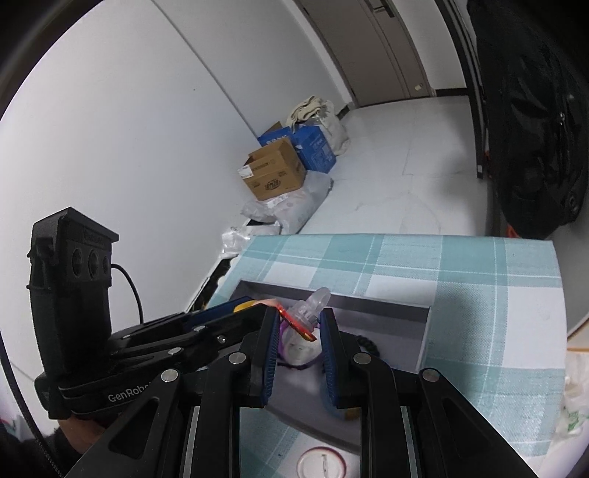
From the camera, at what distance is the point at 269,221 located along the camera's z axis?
3.647 ft

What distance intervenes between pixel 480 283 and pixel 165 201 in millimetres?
1053

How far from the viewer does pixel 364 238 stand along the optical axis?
269mm

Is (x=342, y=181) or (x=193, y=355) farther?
(x=342, y=181)

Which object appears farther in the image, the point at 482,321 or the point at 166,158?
the point at 166,158

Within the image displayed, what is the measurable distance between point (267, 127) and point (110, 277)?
1377mm

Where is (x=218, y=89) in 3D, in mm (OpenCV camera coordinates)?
(-445, -900, 925)

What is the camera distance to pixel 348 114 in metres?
1.958

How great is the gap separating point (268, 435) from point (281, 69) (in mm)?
1891

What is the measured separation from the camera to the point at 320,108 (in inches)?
45.21

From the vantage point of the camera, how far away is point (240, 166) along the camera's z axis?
1.129m

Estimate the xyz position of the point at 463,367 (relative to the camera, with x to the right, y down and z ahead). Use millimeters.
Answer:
(126, 86, 126)

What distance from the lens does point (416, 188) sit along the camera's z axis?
87.2cm

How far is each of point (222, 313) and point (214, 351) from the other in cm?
5.9

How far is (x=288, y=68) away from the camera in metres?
1.297

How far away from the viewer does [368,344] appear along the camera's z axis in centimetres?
17.5
